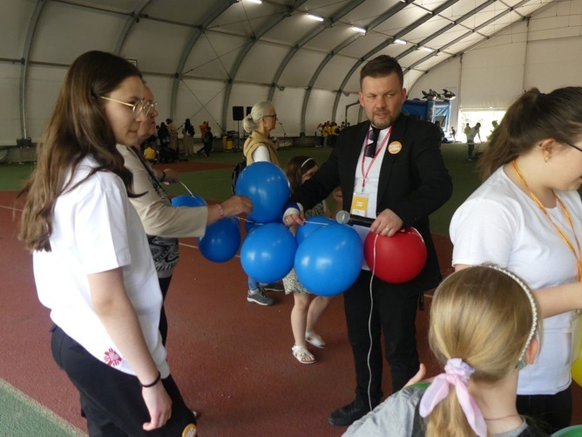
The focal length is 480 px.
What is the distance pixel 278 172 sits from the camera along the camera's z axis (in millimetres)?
2453

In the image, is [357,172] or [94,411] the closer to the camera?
[94,411]

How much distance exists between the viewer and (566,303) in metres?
1.24

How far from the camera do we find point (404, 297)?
7.12 ft

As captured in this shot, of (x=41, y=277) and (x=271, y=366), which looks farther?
(x=271, y=366)

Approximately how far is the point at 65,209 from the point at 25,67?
15.9m

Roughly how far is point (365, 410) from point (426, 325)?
133 centimetres

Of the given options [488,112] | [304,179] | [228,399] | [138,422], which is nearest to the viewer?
[138,422]

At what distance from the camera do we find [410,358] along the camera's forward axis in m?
2.24

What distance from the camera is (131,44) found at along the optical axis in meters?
16.2

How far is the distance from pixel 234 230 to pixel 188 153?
16.9 meters

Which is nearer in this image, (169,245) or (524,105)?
(524,105)

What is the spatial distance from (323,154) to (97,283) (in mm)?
18646

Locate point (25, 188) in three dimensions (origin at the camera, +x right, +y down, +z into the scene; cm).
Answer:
(-75, -8, 135)

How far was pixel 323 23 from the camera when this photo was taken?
19.8 metres

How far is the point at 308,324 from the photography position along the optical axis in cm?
331

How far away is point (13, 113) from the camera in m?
14.9

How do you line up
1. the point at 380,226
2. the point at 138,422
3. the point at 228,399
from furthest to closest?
the point at 228,399
the point at 380,226
the point at 138,422

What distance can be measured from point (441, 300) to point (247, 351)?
241cm

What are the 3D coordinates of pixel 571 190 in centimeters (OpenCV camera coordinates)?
(87, -9, 150)

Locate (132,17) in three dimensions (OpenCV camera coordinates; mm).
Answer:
(-5020, -6387, 15289)

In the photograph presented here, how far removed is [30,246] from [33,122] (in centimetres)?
1641

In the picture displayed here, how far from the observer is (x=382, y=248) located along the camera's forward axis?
6.57 feet
